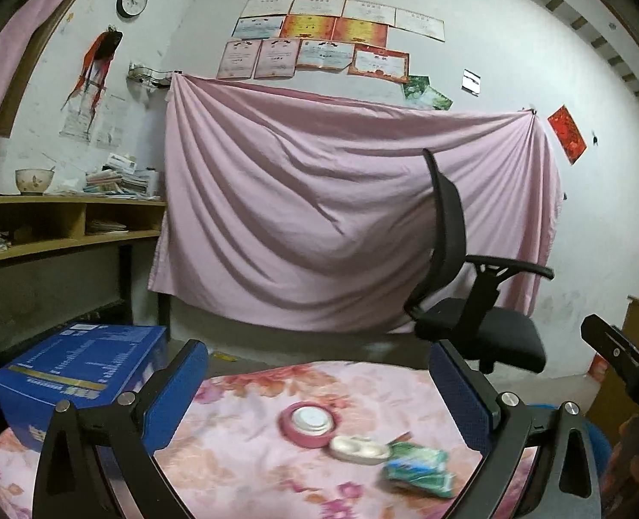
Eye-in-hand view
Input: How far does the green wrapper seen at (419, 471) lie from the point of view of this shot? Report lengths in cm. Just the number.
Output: 17.8
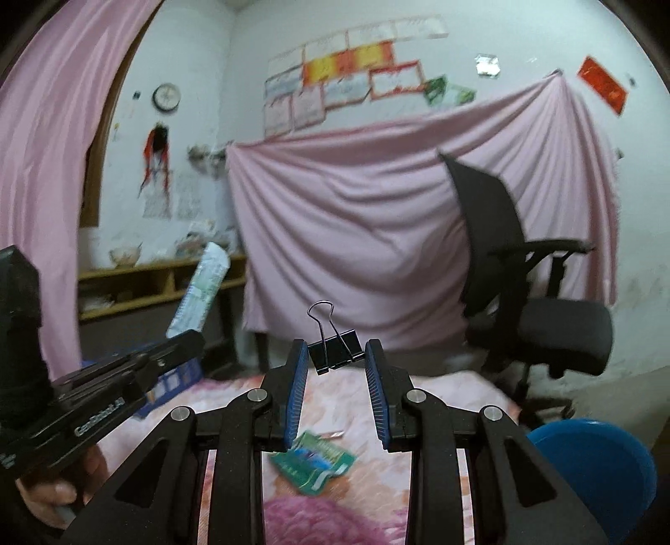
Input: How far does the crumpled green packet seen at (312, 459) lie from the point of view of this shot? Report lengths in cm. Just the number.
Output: 21.9
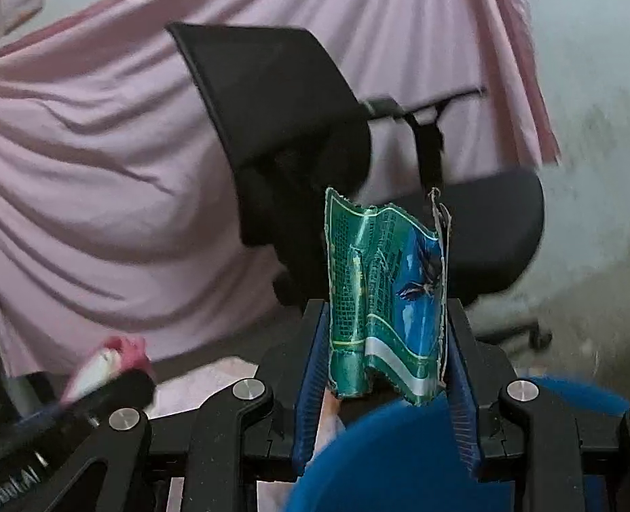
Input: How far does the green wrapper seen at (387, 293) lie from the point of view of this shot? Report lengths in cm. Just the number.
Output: 10.8
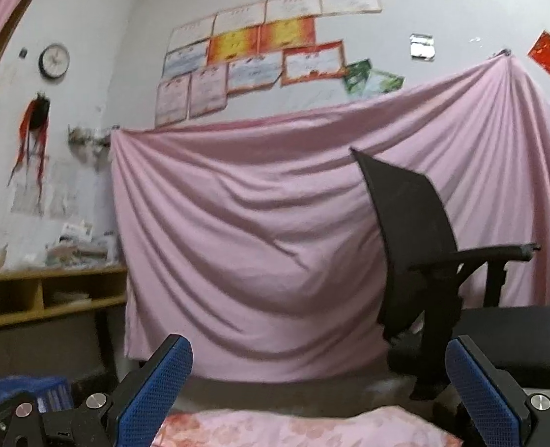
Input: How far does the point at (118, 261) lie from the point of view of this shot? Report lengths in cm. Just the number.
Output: 118.6
